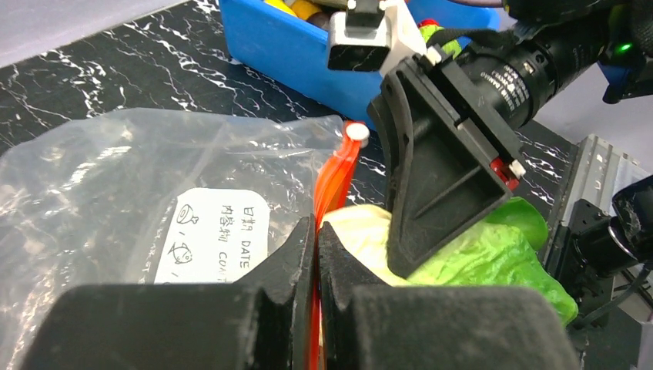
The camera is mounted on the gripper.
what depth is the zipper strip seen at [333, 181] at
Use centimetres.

16.8 cm

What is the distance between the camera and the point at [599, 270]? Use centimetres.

43.5 cm

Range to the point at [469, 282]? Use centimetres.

19.0 cm

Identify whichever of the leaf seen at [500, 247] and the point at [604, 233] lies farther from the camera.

The point at [604, 233]

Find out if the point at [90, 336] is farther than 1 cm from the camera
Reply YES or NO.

YES

